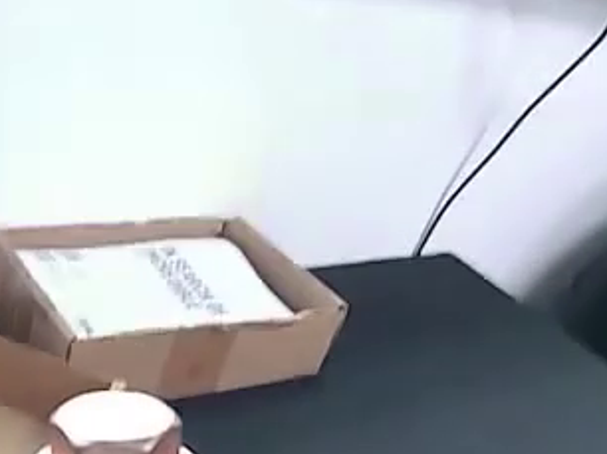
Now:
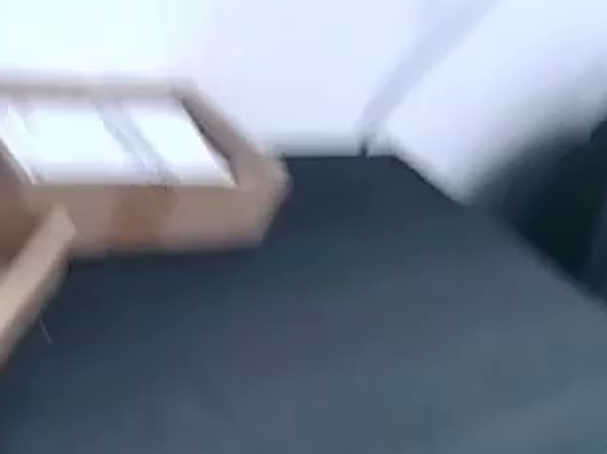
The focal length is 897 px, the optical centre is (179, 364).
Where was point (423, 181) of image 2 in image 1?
[482, 280]
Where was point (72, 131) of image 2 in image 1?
[121, 277]
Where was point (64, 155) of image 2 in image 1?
[114, 305]
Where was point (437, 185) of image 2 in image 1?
[499, 287]
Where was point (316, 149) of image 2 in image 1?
[371, 260]
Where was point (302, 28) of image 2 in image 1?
[350, 148]
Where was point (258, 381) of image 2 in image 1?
out of view
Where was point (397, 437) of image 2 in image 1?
out of view
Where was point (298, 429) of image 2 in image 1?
out of view
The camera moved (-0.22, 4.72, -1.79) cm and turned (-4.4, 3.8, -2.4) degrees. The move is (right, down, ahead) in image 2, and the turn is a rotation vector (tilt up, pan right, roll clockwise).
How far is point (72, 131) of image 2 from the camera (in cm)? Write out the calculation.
In image 1: (121, 277)
Lens distortion: small
Without the rotation = (121, 277) rotated by (4.4, -3.8, 2.4) degrees = (65, 202)
Disparity in y = 202 − 131 = 71 px
Pixels from centre = 202 − 364 = -162 px
Depth = (focal length × move down − pixels from centre × move ahead) ÷ disparity = (897 × 4.72 − (-162) × (-1.79)) ÷ 71 = (4233.84 − 289.98) ÷ 71 = 3943.86 ÷ 71 = 55.5 cm
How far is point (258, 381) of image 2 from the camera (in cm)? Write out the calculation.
In image 1: out of view, so can't triangulate
Depth by eye ≈ 50.4 cm
